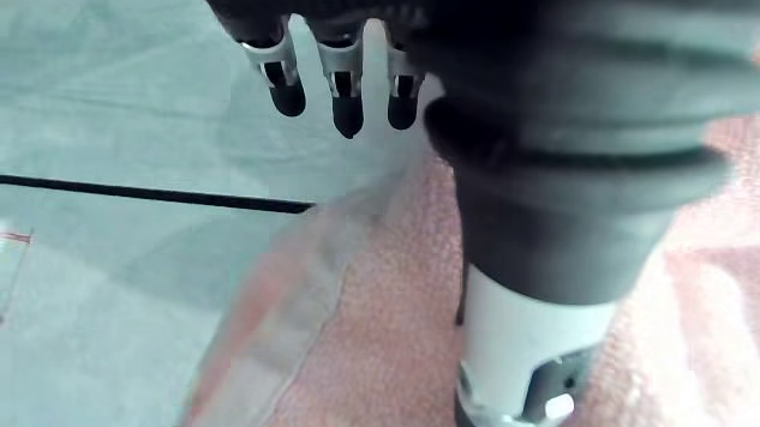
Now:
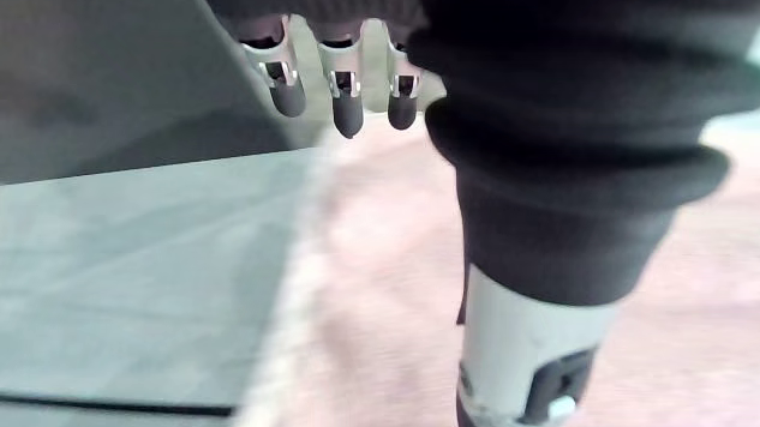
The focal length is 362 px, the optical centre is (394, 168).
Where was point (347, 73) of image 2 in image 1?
on the gripper
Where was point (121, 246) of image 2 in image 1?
[50, 29]
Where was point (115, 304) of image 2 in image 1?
[51, 89]
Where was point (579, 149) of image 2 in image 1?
on the gripper
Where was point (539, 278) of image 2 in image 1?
on the gripper
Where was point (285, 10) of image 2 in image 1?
on the gripper
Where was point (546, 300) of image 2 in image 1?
on the gripper
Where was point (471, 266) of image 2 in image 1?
on the gripper
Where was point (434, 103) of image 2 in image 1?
on the gripper
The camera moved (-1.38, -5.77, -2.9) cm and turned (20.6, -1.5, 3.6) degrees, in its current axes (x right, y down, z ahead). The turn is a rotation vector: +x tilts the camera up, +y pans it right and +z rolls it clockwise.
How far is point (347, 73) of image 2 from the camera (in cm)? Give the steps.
Same point in image 1: it moves with the camera, so can't triangulate
Estimated depth ≈ 15.1 cm
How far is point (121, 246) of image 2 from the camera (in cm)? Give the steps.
Same point in image 1: (50, 29)
Lens distortion: small
With the camera's turn undone = (50, 29) rotated by (-20.6, 1.5, -3.6) degrees = (83, 186)
Shift in y = 186 - 246 = -60 px
Pixels from centre = 186 - 168 = 18 px
Depth = (focal length · move down - pixels from centre · move ahead) / shift = (362 · (-5.77) - 18 · (-2.9)) / (-60) = (-2088.74 - (-52.2)) / (-60) = -2036.54 / (-60) = 33.9 cm
